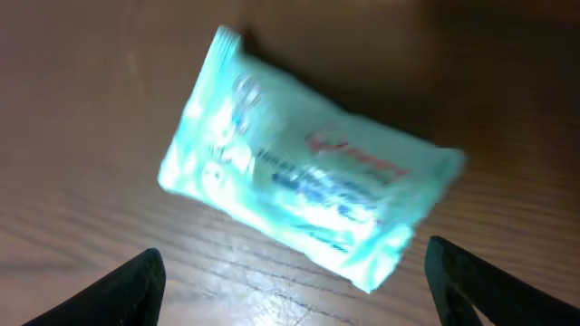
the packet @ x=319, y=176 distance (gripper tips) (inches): 1.9
